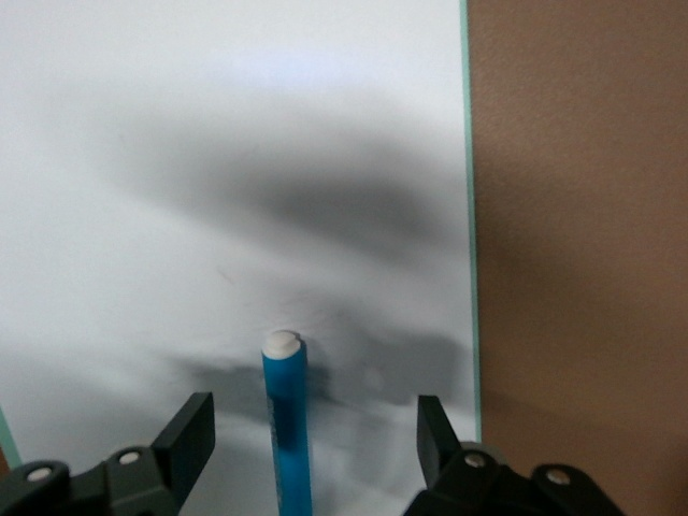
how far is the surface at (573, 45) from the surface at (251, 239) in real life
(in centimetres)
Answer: 13.2 centimetres
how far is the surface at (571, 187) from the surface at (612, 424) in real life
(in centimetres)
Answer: 10.6 centimetres
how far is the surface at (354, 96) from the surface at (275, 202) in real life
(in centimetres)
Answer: 4.7 centimetres
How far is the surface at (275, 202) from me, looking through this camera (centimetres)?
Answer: The depth is 15.6 centimetres.
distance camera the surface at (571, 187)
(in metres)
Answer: About 0.152 metres.
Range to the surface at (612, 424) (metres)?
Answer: About 0.179 metres from the camera.
